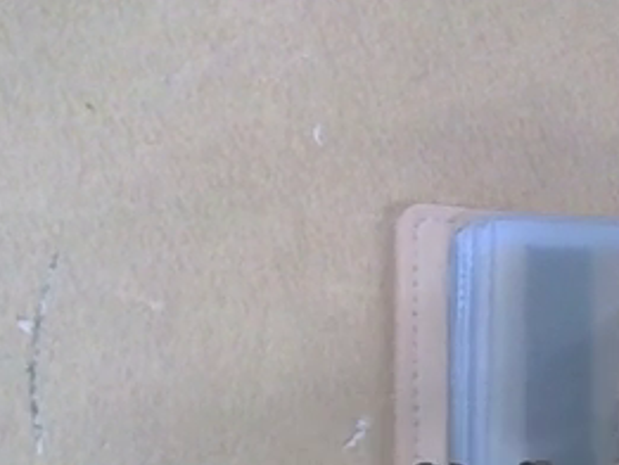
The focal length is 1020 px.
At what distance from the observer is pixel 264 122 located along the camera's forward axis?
206 mm

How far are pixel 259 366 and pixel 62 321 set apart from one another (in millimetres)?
35

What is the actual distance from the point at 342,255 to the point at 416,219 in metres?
0.016

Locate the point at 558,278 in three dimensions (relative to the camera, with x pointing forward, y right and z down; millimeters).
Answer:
(200, 50, 9)

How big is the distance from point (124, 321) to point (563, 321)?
3.26 inches

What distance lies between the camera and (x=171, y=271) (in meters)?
0.199

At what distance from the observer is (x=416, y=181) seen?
205 millimetres

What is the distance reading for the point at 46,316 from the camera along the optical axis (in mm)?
196

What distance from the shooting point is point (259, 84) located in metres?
0.208

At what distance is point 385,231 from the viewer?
202mm

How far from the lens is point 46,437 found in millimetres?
191

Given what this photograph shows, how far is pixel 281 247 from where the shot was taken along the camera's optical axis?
0.201 metres

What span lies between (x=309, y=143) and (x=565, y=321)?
61 mm

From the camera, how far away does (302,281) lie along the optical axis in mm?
199

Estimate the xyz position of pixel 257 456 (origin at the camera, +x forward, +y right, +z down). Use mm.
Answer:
(191, -9, 41)

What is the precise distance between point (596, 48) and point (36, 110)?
11.1 cm

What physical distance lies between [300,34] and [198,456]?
84 millimetres

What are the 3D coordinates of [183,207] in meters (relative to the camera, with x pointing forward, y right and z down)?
(0.202, -0.022, -0.004)
